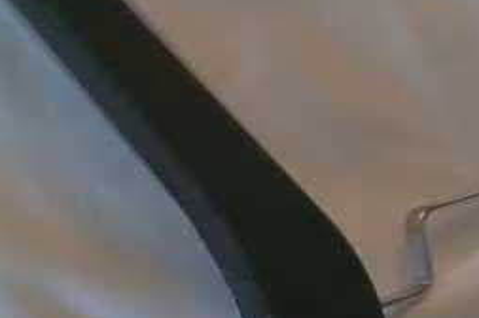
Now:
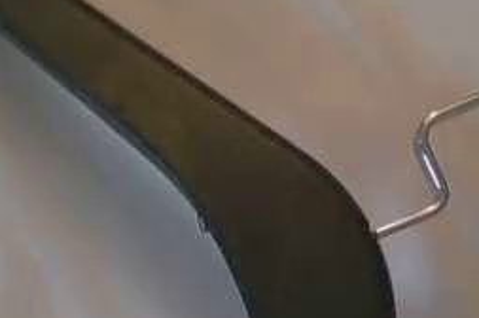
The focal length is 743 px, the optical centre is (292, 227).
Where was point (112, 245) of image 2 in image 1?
[35, 36]
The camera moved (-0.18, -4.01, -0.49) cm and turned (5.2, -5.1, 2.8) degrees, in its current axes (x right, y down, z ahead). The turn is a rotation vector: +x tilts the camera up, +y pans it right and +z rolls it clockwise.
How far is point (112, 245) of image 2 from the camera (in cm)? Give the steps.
Match in image 1: (35, 36)
Lens distortion: small
With the camera's turn undone = (35, 36) rotated by (-5.2, 5.1, -2.8) degrees = (104, 121)
Disparity in y = 121 − 245 = -124 px
Pixels from centre = 121 − 227 = -106 px
Depth = (focal length × move down − pixels from centre × move ahead) ÷ disparity = (743 × (-4.01) − (-106) × (-0.49)) ÷ (-124) = (-2979.43 − 51.94) ÷ (-124) = -3031.37 ÷ (-124) = 24.4 cm
